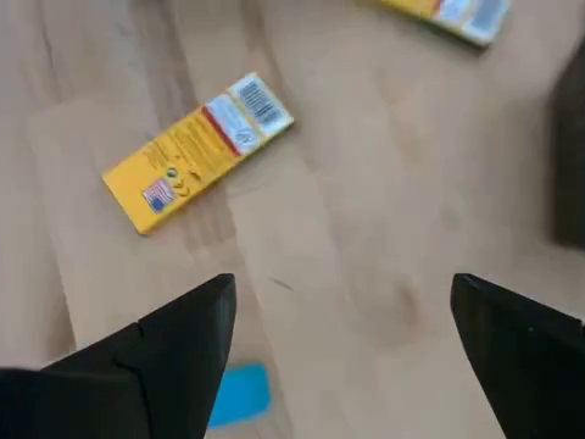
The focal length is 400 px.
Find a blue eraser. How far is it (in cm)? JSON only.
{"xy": [243, 403], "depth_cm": 18.9}
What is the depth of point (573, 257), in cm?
20.4
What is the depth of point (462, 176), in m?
0.212
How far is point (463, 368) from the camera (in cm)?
20.1
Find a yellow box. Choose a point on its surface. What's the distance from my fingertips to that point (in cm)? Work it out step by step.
Where the fingertips would meet: at (346, 288), depth ≈ 10.9 cm
Yellow box: at (161, 177), depth ≈ 20.6 cm
Ahead = object depth − fingertip depth = 20.6 − 10.9 = 9.7 cm
Right of the fingertips ≈ -8.6 cm
Down from the fingertips ≈ -4.1 cm
Distance = √(ahead² + right² + down²) = √(9.7² + (-8.6)² + (-4.1)²) = 13.6 cm
